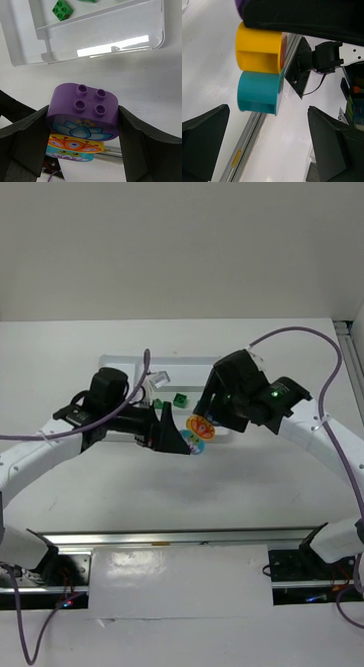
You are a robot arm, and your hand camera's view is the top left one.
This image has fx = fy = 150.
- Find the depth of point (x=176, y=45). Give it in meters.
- 0.259 meters
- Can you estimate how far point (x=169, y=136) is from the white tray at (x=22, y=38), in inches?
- 17.4 inches
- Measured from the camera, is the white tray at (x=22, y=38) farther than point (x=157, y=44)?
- yep
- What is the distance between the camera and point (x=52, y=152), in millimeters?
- 175 millimeters
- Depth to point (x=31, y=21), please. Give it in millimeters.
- 381 millimeters
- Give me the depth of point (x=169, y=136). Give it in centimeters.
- 7.6 centimeters
